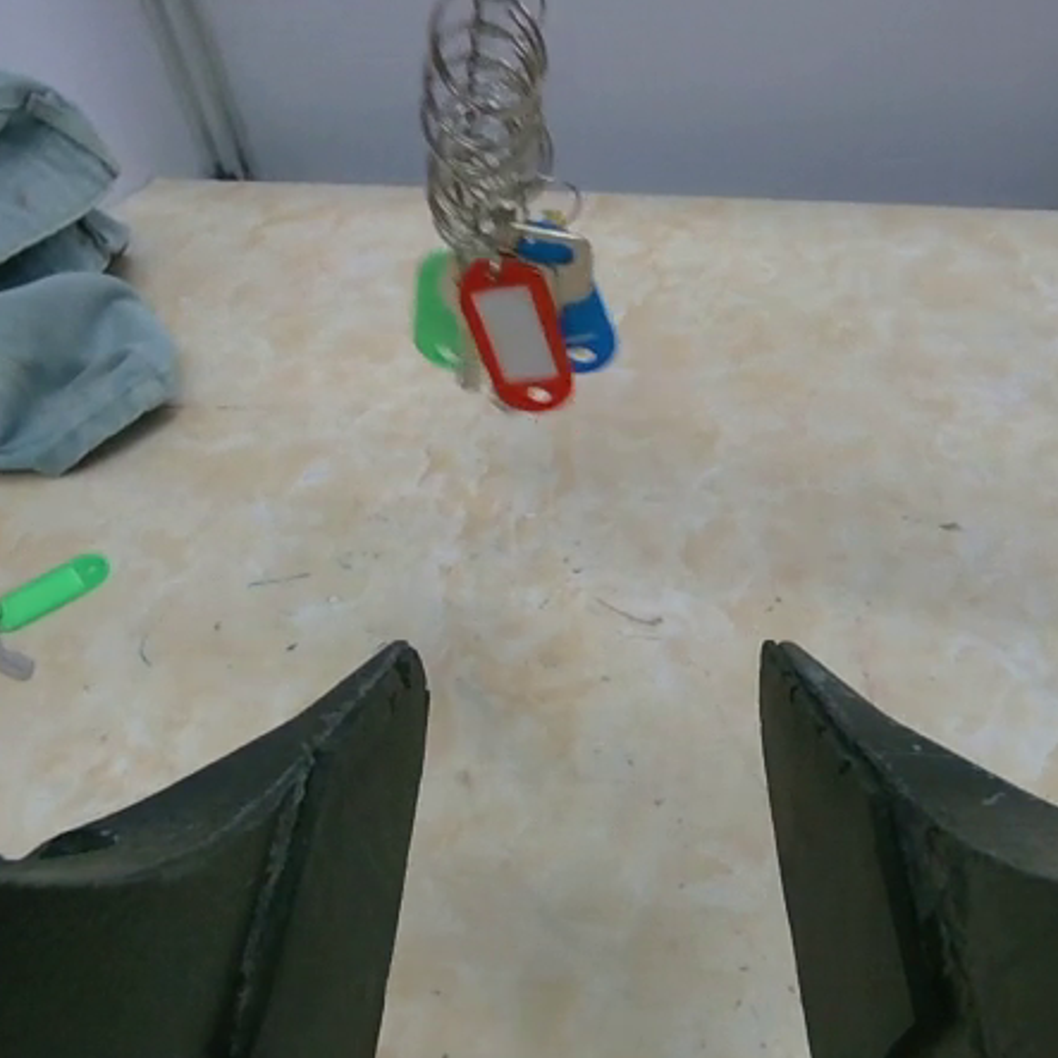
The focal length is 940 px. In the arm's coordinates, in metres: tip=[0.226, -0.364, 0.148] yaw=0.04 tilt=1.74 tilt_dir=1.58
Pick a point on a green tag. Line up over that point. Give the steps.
Green tag: at (68, 581)
Where the gripper would land: (672, 1021)
Offset right in the picture ≈ -0.237 m
Offset up in the picture ≈ 0.179 m
Picture right, in the arm's axes = (cos(yaw), sin(yaw)) = (cos(0.04), sin(0.04)) = (0.999, 0.040)
Picture up, in the arm's axes = (-sin(yaw), cos(yaw)) = (-0.040, 0.999)
Move = offset right * picture right + offset up * picture up = -0.237 * (0.999, 0.040) + 0.179 * (-0.040, 0.999) = (-0.244, 0.169) m
Target = tip + move = (0.226, -0.364) + (-0.244, 0.169) = (-0.018, -0.195) m
Length of the move = sqrt((-0.244)^2 + 0.169^2) = 0.297 m
Already lined up (within 0.02 m)? 0.297 >= 0.02, so no
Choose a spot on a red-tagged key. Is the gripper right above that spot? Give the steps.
Red-tagged key: at (509, 306)
Where the gripper would land: (672, 1021)
Offset right in the picture ≈ -0.019 m
Offset up in the picture ≈ 0.108 m
Picture right, in the arm's axes = (cos(yaw), sin(yaw)) = (cos(0.04), sin(0.04)) = (0.999, 0.040)
Picture up, in the arm's axes = (-sin(yaw), cos(yaw)) = (-0.040, 0.999)
Move = offset right * picture right + offset up * picture up = -0.019 * (0.999, 0.040) + 0.108 * (-0.040, 0.999) = (-0.023, 0.107) m
Target = tip + move = (0.226, -0.364) + (-0.023, 0.107) = (0.203, -0.257) m
Length of the move = sqrt((-0.023)^2 + 0.107^2) = 0.109 m
Lined up (within 0.02 m)? 0.109 >= 0.02, so no
